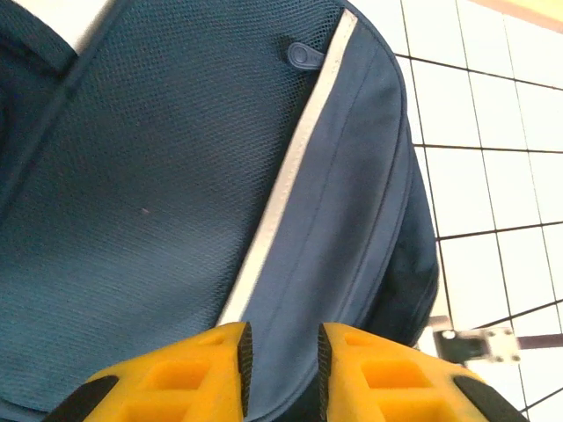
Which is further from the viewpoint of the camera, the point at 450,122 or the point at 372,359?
the point at 450,122

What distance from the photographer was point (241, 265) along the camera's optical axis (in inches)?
7.06

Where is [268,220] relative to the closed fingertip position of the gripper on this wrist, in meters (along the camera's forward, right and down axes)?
(0.092, -0.007, -0.030)

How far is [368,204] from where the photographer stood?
217mm

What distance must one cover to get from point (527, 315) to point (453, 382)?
1.469ft

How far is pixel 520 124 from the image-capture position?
1.512ft

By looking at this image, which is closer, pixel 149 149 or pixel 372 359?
pixel 372 359

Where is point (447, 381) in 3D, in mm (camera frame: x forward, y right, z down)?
(62, 30, 30)

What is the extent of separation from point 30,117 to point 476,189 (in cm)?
41.8

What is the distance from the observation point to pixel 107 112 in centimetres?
15.4

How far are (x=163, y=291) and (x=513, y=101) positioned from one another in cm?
50.9

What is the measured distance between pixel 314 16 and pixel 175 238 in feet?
0.500

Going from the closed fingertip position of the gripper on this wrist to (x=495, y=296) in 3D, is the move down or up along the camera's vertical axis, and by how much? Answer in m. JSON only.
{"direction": "down", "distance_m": 0.060}

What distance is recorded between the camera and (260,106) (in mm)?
189

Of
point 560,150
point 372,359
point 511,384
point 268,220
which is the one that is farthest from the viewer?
point 560,150

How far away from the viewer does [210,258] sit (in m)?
0.171

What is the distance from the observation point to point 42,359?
0.141 metres

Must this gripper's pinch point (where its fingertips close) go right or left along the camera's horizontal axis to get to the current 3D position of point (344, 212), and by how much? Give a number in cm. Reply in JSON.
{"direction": "right", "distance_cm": 3.8}

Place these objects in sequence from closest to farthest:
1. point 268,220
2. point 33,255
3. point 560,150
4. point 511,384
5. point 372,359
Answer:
1. point 372,359
2. point 33,255
3. point 268,220
4. point 511,384
5. point 560,150

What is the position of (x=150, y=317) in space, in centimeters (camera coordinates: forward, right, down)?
(15.9, -5.9, 4.8)

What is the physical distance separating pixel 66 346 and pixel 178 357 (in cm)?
10.3

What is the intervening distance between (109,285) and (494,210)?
1.380ft

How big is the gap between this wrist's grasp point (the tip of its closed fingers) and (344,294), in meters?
0.124

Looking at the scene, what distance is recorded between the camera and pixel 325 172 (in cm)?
20.6

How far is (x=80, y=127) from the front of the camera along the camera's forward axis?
0.488 feet

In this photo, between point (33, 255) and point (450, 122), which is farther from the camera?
point (450, 122)

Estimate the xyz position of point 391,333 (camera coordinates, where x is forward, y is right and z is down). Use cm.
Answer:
(26.8, 8.7, 9.3)
